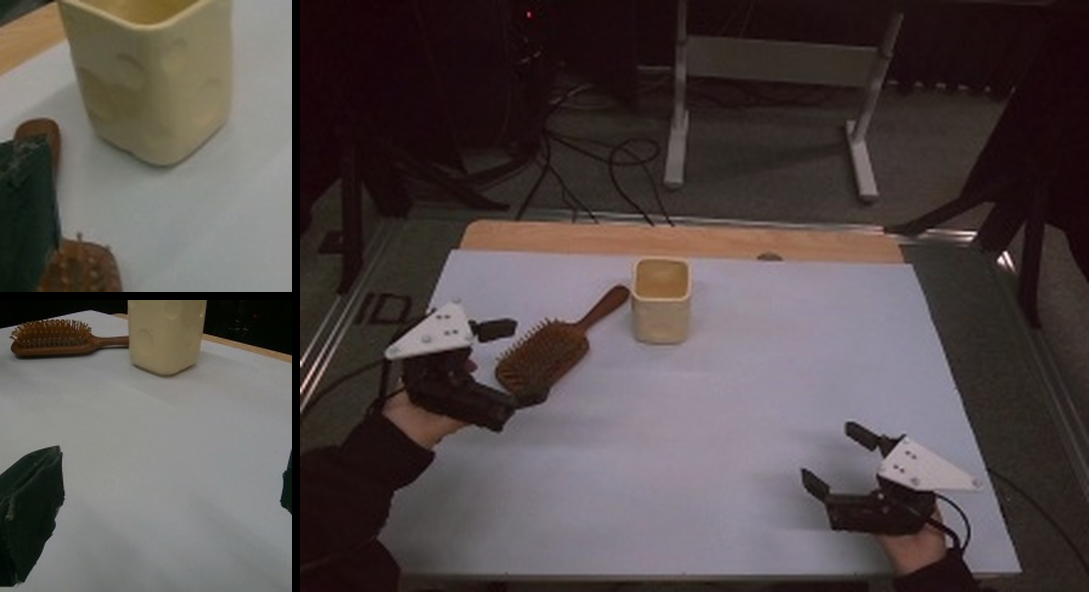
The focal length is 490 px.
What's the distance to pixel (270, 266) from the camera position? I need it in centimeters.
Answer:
27.0 centimeters
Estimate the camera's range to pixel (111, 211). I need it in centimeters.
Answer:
31.2 centimeters
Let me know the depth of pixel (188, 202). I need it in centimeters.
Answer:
30.9 centimeters
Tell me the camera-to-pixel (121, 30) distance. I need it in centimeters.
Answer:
26.4 centimeters
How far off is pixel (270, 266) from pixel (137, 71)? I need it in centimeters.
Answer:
13.2 centimeters
